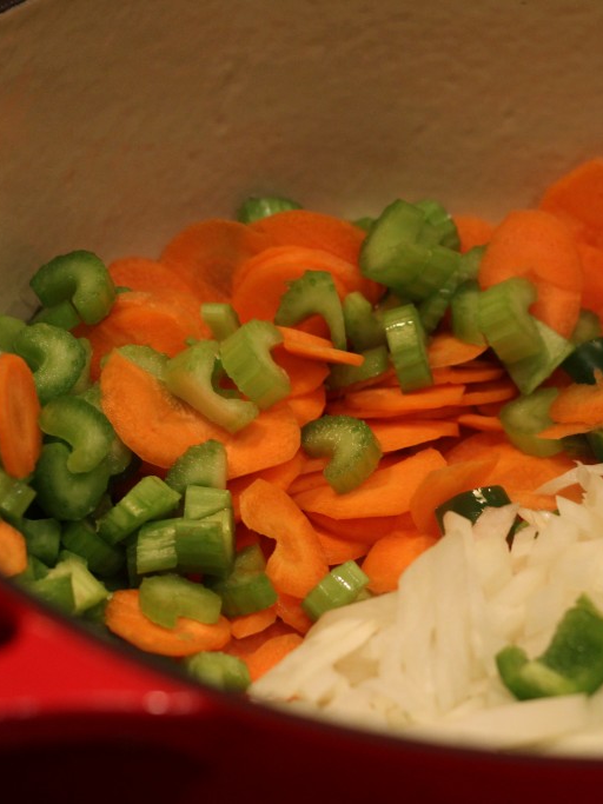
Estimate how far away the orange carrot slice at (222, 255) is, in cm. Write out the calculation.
Edge pixels: (252, 226), (203, 291)
Physical span ≈ 1.8 cm
Span in the image = √((252 − 203)² + (291 − 226)²) = 81 px
Focal length ≈ 3010 px
Distance from the camera = focal length × physical span ÷ span in the image = 3010 × 1.8 ÷ 81 = 66.9 cm
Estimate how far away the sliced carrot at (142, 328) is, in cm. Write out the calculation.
Edge pixels: (84, 337), (197, 305)
Physical span ≈ 2.5 cm
Span in the image = √((197 − 84)² + (337 − 305)²) = 117 px
Distance from the camera = focal length × physical span ÷ span in the image = 3010 × 2.5 ÷ 117 = 64.3 cm
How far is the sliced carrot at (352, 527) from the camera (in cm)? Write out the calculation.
Edge pixels: (309, 519), (409, 521)
Physical span ≈ 2.1 cm
Span in the image = √((409 − 309)² + (521 − 519)²) = 100 px
Distance from the camera = focal length × physical span ÷ span in the image = 3010 × 2.1 ÷ 100 = 63.2 cm
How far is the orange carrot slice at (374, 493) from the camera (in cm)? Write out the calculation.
Edge pixels: (299, 507), (446, 461)
Physical span ≈ 3.2 cm
Span in the image = √((446 − 299)² + (507 − 461)²) = 154 px
Distance from the camera = focal length × physical span ÷ span in the image = 3010 × 3.2 ÷ 154 = 62.5 cm
